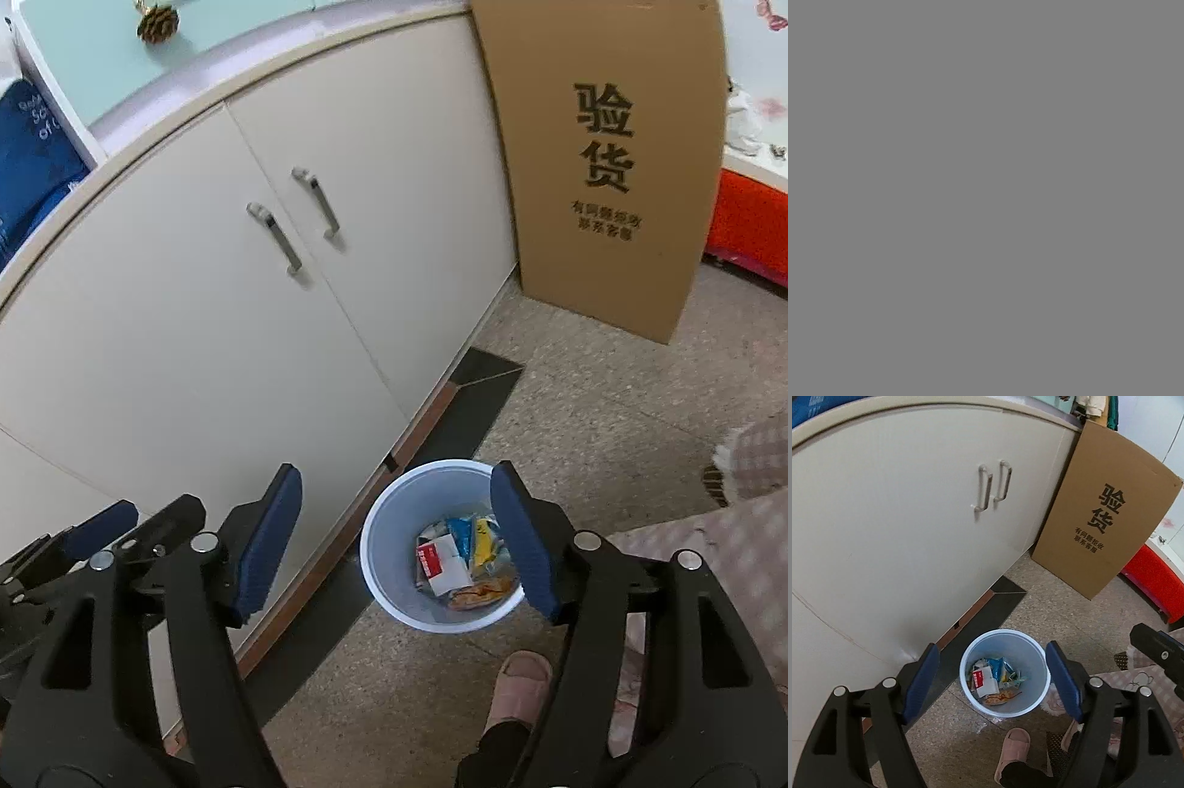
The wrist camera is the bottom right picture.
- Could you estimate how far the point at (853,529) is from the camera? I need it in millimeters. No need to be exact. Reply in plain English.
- That's 164 mm.
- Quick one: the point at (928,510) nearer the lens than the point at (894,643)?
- Yes
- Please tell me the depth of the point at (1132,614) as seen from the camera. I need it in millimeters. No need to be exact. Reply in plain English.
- 941 mm.
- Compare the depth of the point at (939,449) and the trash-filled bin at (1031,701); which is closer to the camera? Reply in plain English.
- Looks like the point at (939,449).
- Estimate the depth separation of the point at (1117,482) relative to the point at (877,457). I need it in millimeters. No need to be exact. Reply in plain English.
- That's about 356 mm.
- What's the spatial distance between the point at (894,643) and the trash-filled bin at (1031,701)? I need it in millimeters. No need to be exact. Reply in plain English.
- It comes to 392 mm.
